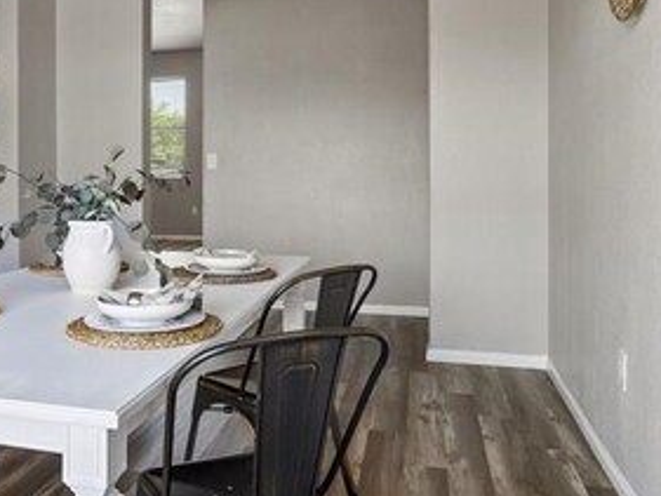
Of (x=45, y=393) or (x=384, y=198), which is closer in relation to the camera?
(x=45, y=393)

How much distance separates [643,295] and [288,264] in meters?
1.10

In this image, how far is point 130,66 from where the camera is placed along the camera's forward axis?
14.6ft

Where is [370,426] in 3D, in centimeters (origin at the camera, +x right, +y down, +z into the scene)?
(14, 72, 327)

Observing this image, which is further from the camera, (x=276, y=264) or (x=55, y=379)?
(x=276, y=264)

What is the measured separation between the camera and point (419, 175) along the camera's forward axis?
5.59m

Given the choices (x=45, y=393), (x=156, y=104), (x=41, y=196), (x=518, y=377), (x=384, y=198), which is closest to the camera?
(x=45, y=393)

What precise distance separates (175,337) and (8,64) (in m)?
3.11

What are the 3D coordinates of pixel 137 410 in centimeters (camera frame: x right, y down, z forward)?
(-32, 27, 127)

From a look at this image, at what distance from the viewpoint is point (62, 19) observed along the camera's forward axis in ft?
14.6

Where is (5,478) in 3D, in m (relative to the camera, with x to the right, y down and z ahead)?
(-1.12, 0.79, 2.57)

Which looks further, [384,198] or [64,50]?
[384,198]

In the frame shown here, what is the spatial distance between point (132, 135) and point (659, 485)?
10.7ft

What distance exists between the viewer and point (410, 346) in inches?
186

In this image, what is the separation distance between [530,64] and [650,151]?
6.32ft

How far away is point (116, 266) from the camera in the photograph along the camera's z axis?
205 centimetres

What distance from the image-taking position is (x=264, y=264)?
8.74ft

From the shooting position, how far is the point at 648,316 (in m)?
2.40

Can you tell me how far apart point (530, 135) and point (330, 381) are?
3039mm

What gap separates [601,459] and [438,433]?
587 mm

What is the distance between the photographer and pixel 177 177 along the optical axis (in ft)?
32.8

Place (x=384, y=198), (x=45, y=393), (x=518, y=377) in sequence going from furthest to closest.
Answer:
1. (x=384, y=198)
2. (x=518, y=377)
3. (x=45, y=393)

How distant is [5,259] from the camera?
415cm
